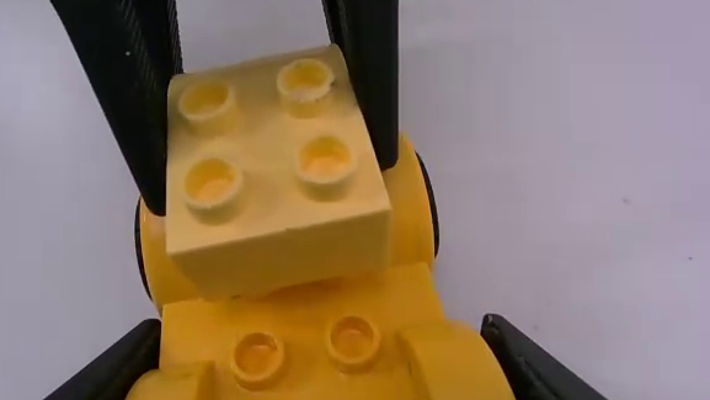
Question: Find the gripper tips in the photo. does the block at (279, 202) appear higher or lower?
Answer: Higher.

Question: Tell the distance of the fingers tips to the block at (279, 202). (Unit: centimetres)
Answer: ~3.8 centimetres.

